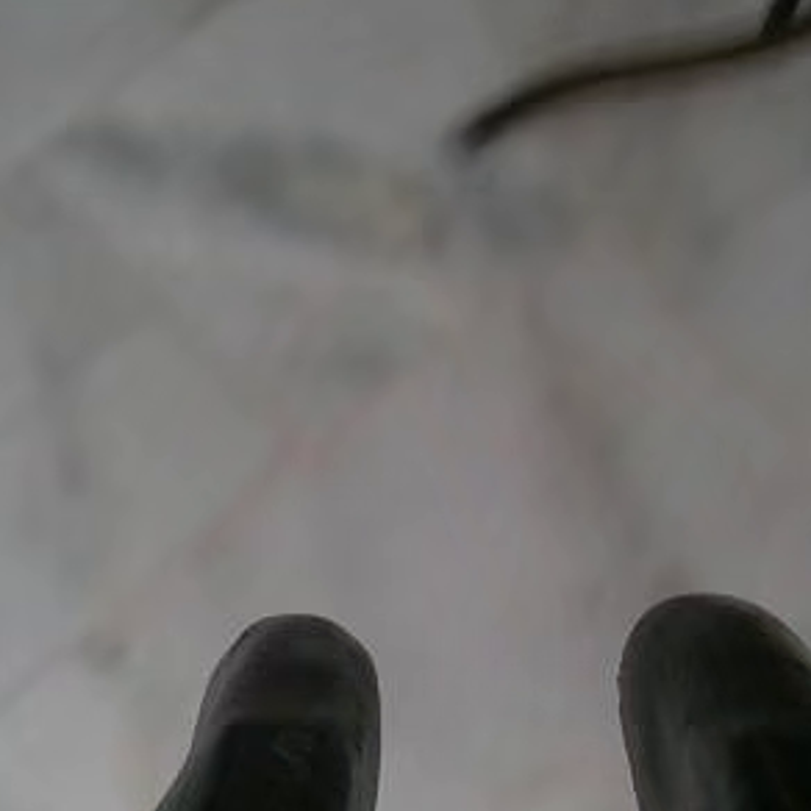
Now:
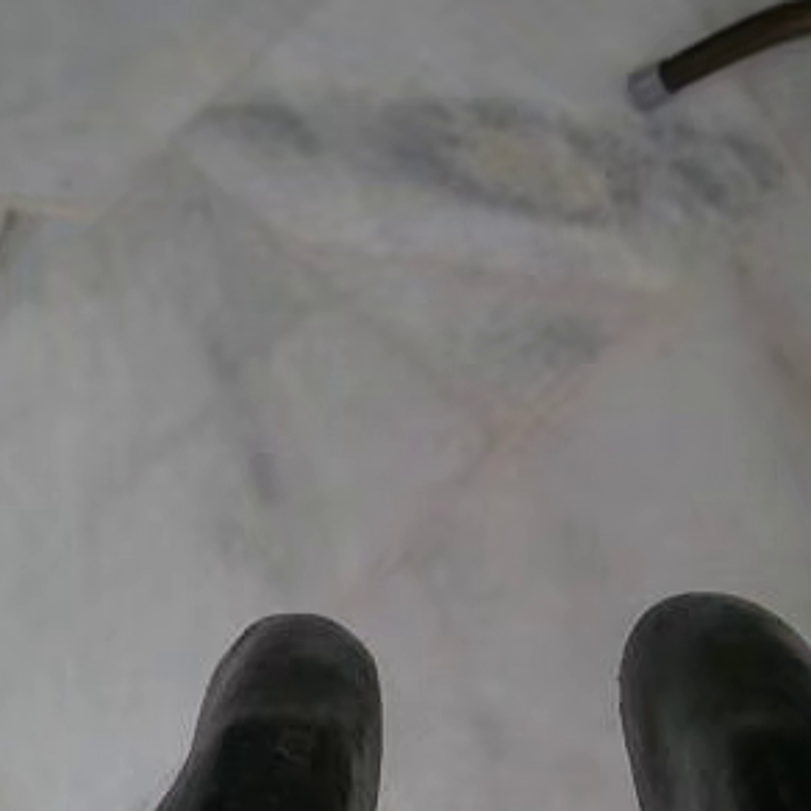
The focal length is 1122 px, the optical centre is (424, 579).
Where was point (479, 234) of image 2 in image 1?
[296, 263]
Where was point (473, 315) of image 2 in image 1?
[282, 335]
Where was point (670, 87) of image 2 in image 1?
[482, 144]
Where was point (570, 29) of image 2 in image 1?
[402, 86]
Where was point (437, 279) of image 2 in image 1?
[253, 301]
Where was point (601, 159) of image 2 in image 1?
[415, 204]
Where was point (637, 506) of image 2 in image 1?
[412, 521]
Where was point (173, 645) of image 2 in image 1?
out of view
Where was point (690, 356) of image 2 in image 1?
[476, 387]
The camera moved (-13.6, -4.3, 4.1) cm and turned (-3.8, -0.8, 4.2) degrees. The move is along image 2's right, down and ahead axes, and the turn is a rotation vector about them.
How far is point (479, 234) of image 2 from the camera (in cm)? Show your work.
Match in image 1: (296, 263)
Lens distortion: small
Without the rotation = (296, 263) rotated by (3.8, 0.8, -4.2) degrees = (283, 192)
Shift in x = 283 − 479 = -196 px
Pixels from centre = 283 − 424 = -141 px
Depth = (focal length × move right − pixels from centre × move ahead) ÷ shift = (1122 × (-13.6) − (-141) × 4.1) ÷ (-196) = (-15259.2 − (-578.1)) ÷ (-196) = -14681.1 ÷ (-196) = 74.9 cm
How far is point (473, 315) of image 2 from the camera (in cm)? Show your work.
Match in image 1: (282, 335)
Lens distortion: small
Without the rotation = (282, 335) rotated by (3.8, 0.8, -4.2) degrees = (275, 267)
Shift in x = 275 − 473 = -198 px
Pixels from centre = 275 − 424 = -149 px
Depth = (focal length × move right − pixels from centre × move ahead) ÷ shift = (1122 × (-13.6) − (-149) × 4.1) ÷ (-198) = (-15259.2 − (-610.9)) ÷ (-198) = -14648.3 ÷ (-198) = 74.0 cm
